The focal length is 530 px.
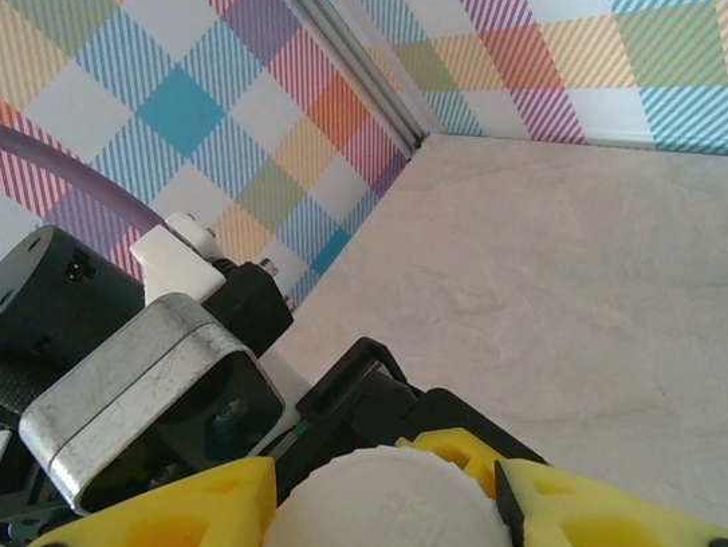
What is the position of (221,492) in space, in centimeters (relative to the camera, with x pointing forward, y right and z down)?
(7.7, -2.1, 3.2)

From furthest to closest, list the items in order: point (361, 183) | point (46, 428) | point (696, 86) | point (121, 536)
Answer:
point (361, 183)
point (696, 86)
point (46, 428)
point (121, 536)

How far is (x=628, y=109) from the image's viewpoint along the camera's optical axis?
0.568 meters

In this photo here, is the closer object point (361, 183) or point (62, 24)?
point (62, 24)

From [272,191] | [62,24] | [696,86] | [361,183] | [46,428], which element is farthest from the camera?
[361,183]

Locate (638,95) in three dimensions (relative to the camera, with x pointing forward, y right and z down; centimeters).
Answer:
(54.4, 28.7, -18.5)

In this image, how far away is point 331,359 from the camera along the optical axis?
27.54 inches

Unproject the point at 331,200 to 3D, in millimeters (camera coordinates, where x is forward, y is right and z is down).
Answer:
(885, -53, -121)

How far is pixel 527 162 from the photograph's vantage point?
692 mm

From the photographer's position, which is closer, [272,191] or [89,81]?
[89,81]

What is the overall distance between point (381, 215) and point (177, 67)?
13.72 inches

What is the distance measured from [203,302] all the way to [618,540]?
95 millimetres

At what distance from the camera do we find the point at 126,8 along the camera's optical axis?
652mm

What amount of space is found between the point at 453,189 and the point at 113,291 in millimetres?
625

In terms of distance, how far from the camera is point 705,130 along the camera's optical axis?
0.525 metres

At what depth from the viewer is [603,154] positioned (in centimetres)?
61.9

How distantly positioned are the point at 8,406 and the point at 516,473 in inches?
6.35

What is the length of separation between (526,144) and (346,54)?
0.309 meters

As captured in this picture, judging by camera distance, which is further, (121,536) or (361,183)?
(361,183)

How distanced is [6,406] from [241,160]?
2.133ft

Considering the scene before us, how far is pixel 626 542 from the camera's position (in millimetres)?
68

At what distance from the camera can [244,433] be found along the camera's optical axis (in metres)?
0.124

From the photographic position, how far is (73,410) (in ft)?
0.321
